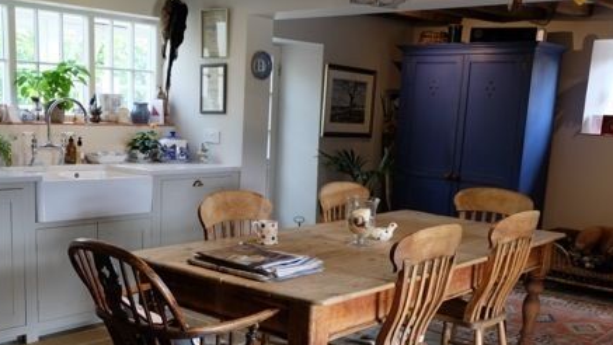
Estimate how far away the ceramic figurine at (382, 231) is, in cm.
315.0
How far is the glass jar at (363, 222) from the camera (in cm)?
311.7
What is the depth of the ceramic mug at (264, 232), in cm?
297.3
